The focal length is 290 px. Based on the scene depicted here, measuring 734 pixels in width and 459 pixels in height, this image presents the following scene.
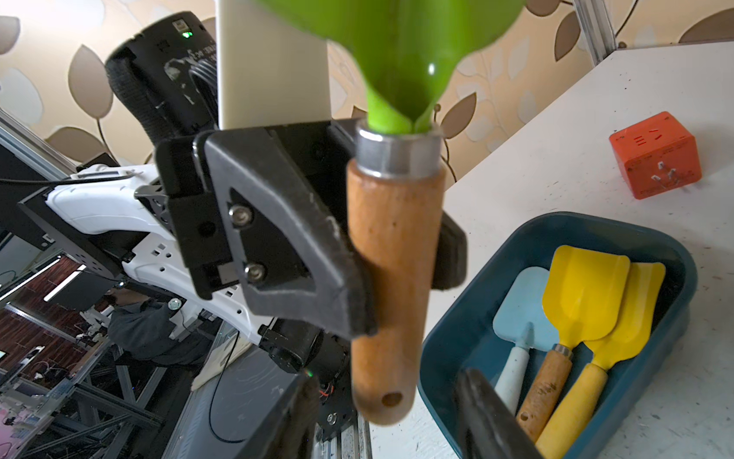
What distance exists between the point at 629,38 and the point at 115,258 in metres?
0.941

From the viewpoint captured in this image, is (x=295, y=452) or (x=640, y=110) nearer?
(x=295, y=452)

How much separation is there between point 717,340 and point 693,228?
0.109 m

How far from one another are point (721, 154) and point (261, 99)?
45.8 centimetres

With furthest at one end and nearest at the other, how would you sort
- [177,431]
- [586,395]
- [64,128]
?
[177,431] → [64,128] → [586,395]

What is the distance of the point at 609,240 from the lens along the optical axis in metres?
0.275

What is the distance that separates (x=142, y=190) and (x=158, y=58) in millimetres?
146

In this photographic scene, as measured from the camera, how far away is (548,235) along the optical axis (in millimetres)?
326

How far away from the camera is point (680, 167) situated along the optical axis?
288 millimetres

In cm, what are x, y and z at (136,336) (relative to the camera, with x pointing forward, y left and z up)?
(123.0, 92.8, -40.1)

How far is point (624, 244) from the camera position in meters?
0.263

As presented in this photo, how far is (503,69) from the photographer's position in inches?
23.84

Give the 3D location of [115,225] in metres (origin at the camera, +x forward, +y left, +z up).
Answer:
(0.323, 0.267, 0.004)

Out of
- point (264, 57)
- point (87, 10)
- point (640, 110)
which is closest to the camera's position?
point (264, 57)

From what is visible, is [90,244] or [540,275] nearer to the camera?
[540,275]

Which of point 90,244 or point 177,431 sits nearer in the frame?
point 90,244

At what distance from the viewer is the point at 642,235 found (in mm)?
243

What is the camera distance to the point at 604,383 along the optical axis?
0.241 metres

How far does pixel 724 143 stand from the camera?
0.296 metres

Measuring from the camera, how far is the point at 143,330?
1.220 m

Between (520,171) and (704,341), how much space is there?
1.070 feet

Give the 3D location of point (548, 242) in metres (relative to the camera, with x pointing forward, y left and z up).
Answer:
(0.329, -0.212, -0.014)

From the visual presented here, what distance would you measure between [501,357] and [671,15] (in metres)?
0.616
